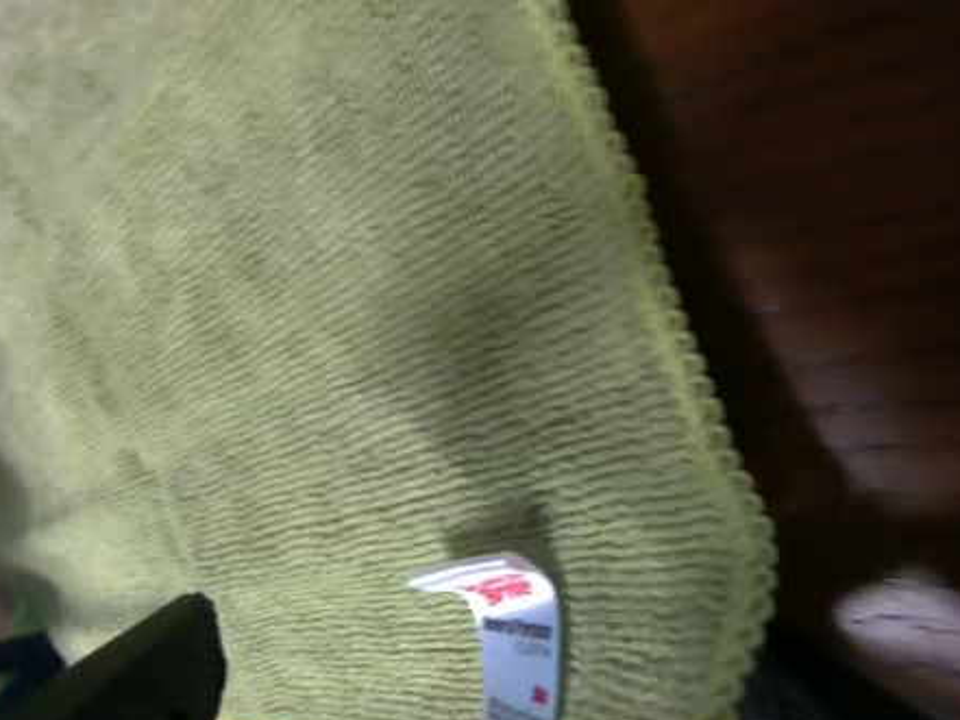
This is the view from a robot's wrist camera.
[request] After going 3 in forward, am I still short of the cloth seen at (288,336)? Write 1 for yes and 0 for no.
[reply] 0
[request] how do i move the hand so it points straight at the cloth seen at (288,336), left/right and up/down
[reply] Left by 1.2 in and up by 1.0 in.
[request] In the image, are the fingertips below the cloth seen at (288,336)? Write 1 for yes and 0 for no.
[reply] 1.
